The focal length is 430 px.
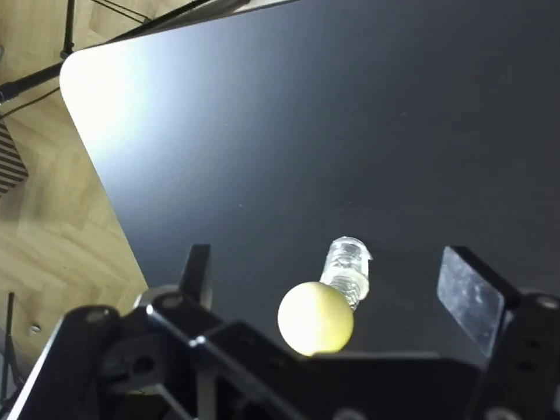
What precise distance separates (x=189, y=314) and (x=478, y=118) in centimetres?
42.8

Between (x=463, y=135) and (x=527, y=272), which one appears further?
(x=527, y=272)

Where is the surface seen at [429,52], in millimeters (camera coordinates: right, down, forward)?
(145, -154, 433)

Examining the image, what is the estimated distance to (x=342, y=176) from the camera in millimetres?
531

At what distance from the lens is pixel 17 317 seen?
121.05 inches

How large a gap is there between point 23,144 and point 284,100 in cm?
212.5

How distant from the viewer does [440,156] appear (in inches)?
18.99

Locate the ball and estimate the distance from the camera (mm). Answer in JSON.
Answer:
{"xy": [316, 319], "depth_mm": 465}

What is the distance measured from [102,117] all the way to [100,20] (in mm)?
1254

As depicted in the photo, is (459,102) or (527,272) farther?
(527,272)

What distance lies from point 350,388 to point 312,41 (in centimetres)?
43.3

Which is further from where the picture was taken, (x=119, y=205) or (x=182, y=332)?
(x=119, y=205)

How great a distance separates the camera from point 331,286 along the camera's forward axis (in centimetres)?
53.5

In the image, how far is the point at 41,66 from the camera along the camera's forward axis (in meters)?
1.85

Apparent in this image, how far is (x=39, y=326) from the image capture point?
307.0 cm

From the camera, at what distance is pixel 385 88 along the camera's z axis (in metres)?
0.46

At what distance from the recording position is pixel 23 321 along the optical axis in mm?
3087

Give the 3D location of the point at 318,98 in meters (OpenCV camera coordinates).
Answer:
(0.043, -0.126, 0.489)
